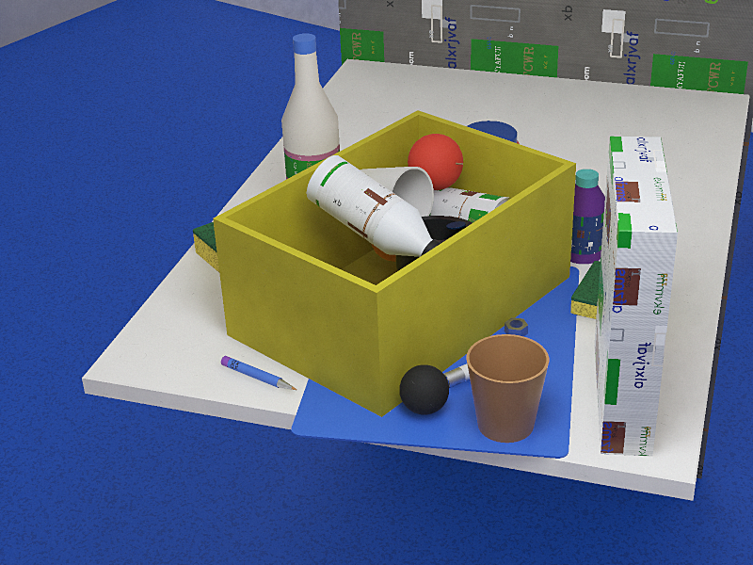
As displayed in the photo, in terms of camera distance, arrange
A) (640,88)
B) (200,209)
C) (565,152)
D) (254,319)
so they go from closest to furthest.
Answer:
(254,319)
(565,152)
(640,88)
(200,209)

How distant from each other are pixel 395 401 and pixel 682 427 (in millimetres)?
324

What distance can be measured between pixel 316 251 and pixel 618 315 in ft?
1.642

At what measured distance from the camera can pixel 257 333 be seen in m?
1.514

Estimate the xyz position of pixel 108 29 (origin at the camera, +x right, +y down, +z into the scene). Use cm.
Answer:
(-105.9, -99.9, 489.1)

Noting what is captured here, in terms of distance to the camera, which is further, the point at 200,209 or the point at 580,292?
the point at 200,209

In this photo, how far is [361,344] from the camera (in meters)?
1.379

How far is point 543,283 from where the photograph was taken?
160.0cm

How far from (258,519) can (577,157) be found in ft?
3.463

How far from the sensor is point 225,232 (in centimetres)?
146.5

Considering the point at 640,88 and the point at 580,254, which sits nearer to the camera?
the point at 580,254

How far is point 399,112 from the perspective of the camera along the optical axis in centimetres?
210.8

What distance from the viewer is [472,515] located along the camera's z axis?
8.254ft

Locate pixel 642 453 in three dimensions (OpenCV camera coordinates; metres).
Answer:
(0.289, 0.186, 1.344)

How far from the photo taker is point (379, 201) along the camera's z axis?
1456mm

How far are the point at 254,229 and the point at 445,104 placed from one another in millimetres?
711

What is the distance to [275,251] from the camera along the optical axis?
4.641 feet
